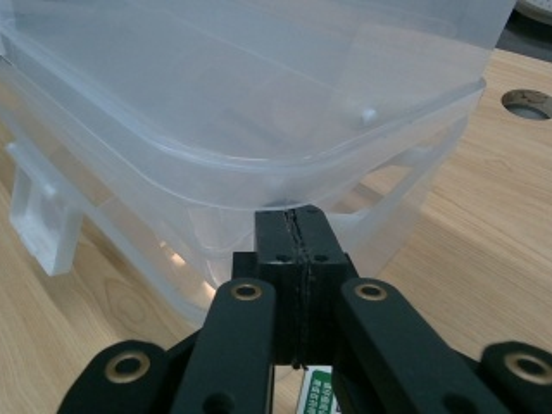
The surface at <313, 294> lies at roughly 0.08 metres from the camera.
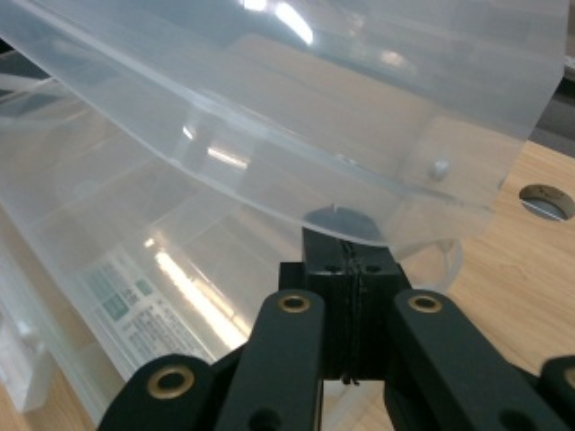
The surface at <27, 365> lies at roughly 0.20 metres from the camera.
